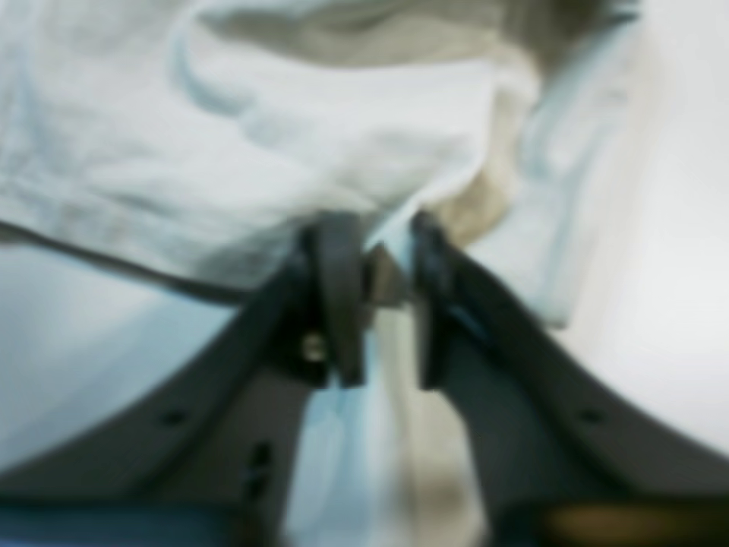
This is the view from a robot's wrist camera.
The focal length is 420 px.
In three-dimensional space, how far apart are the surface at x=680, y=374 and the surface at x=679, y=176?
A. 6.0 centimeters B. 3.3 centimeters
A
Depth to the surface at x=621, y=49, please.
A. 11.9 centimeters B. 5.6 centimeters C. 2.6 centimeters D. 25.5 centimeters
A
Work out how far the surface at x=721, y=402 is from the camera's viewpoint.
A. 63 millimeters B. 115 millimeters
B
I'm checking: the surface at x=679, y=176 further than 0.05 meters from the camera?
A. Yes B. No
A
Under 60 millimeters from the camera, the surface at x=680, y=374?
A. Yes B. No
B
